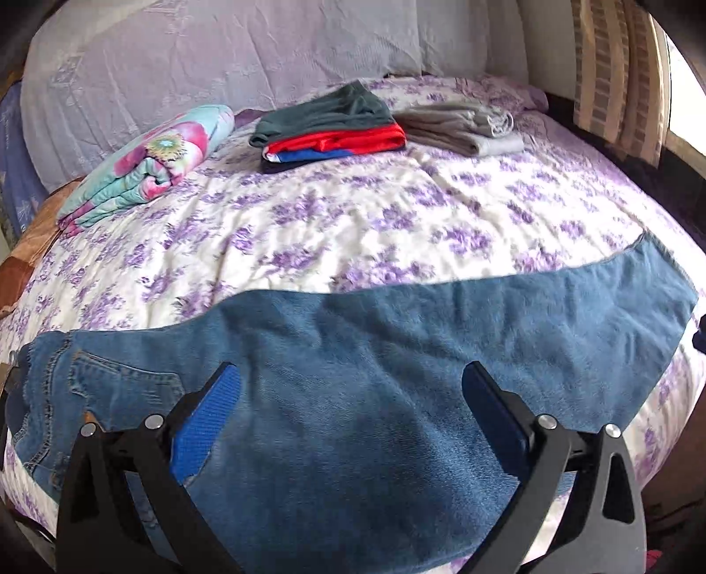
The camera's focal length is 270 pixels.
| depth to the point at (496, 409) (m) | 0.077 |
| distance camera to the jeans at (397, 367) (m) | 0.138 |
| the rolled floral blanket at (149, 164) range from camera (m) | 0.361 |
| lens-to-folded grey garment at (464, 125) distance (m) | 0.410 |
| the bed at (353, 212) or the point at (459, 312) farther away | bed at (353, 212) |
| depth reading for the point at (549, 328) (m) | 0.139 |
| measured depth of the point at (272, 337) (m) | 0.152 |
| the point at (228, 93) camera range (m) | 0.607 |
